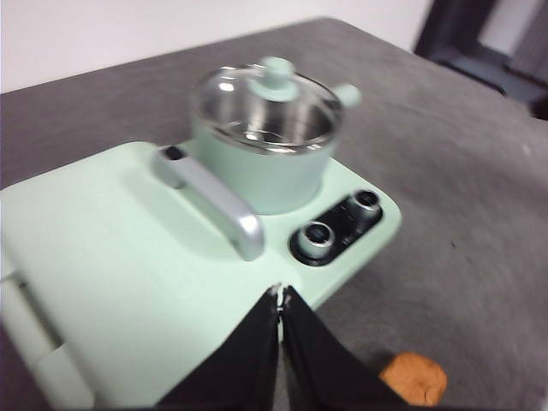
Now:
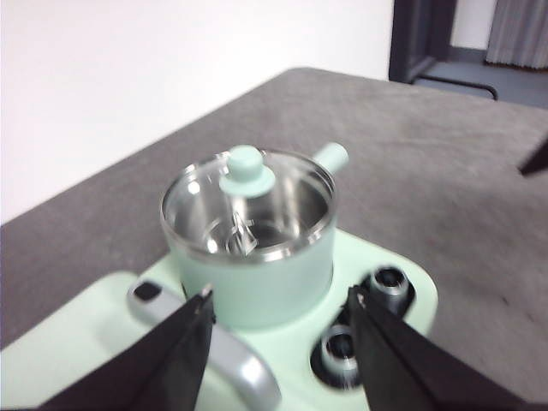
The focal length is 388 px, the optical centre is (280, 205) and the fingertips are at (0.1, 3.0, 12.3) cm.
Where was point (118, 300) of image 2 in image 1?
[141, 159]
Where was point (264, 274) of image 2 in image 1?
[269, 162]
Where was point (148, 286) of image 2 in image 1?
[175, 149]
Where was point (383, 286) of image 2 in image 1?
[359, 203]
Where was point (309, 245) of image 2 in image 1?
[309, 151]
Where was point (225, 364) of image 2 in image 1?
[228, 212]
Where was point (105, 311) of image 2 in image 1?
[129, 165]
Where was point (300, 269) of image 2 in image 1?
[297, 169]
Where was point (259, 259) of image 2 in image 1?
[268, 149]
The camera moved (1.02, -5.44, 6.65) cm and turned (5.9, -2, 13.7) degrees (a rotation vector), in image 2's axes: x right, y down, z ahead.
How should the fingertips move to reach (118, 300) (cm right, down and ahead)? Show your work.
Same point in image 1: (141, 159)
Lens distortion: small
With the camera's turn undone = (141, 159) rotated by (-5.9, 2, -13.7) degrees = (154, 231)
Parallax in y = 231 - 300 = -69 px
Pixels from centre = 231 - 205 = 26 px
Depth = (focal length · move down - pixels from centre · move ahead) / parallax = (388 · (-5.44) - 26 · 6.65) / (-69) = (-2110.72 - 172.9) / (-69) = -2283.62 / (-69) = 33.1 cm
Right of the camera = (x - centre x) · depth / focal length = (118 - 280) · 33.1 / 388 = -13.8 cm
Down from the camera = (y - centre y) · depth / focal length = (300 - 205) · 33.1 / 388 = 8.1 cm
Offset = (right, down, depth) - fingertips = (-13.8, 8.1, 33.1) - (0.1, 3.0, 12.3) = (-13.9, 5.1, 20.8) cm
Between the fingers? no
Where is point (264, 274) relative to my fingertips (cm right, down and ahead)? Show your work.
Same point in image 1: (269, 162)
Lens distortion: small
With the camera's turn undone = (269, 162) rotated by (-5.9, 2, -13.7) degrees = (277, 204)
Parallax in y = 204 - 274 = -70 px
Pixels from centre = 204 - 205 = -1 px
Depth = (focal length · move down - pixels from centre · move ahead) / parallax = (388 · (-5.44) - (-1) · 6.65) / (-70) = (-2110.72 - (-6.65)) / (-70) = -2104.07 / (-70) = 30.1 cm
Right of the camera = (x - centre x) · depth / focal length = (264 - 280) · 30.1 / 388 = -1.2 cm
Down from the camera = (y - centre y) · depth / focal length = (274 - 205) · 30.1 / 388 = 5.4 cm
Offset = (right, down, depth) - fingertips = (-1.2, 5.4, 30.1) - (0.1, 3.0, 12.3) = (-1.3, 2.4, 17.8) cm
Between the fingers? no
